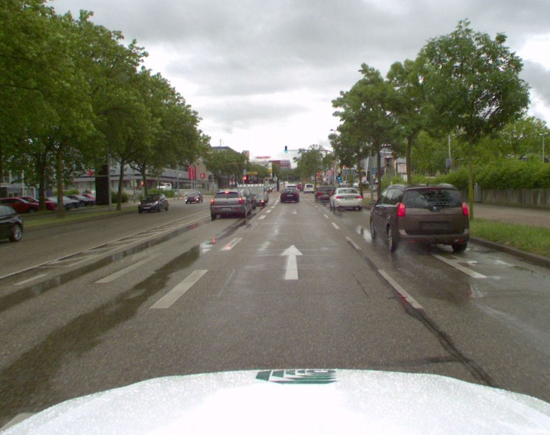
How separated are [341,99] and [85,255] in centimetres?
2179

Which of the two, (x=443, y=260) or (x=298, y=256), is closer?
(x=443, y=260)

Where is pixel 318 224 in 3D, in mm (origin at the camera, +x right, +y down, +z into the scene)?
(1791, 264, 19909)

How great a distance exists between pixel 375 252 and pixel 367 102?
51.0 feet

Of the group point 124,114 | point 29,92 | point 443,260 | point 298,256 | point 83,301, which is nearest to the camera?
point 83,301

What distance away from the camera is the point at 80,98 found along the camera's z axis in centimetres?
2052

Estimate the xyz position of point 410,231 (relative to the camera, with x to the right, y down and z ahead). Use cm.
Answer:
(298, 29, 1063)

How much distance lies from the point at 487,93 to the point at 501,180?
44.8ft

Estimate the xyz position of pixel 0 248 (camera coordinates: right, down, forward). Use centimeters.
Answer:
(-862, 91, 1573)

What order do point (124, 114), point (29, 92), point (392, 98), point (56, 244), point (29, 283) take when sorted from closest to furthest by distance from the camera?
point (29, 283), point (56, 244), point (29, 92), point (392, 98), point (124, 114)

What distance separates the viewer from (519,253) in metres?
10.6

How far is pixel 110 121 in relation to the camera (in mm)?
32487

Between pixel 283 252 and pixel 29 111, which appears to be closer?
pixel 283 252

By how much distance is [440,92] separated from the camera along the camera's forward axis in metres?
15.7

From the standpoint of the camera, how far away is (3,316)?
20.9 ft

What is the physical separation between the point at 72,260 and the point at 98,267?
5.95 ft

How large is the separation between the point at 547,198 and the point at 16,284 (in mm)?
21571

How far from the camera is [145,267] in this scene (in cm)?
986

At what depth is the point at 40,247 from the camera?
15.1 m

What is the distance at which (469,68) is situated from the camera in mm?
15991

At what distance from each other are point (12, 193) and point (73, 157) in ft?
54.5

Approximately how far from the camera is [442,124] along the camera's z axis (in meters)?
16.2

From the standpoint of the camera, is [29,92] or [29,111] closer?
[29,92]
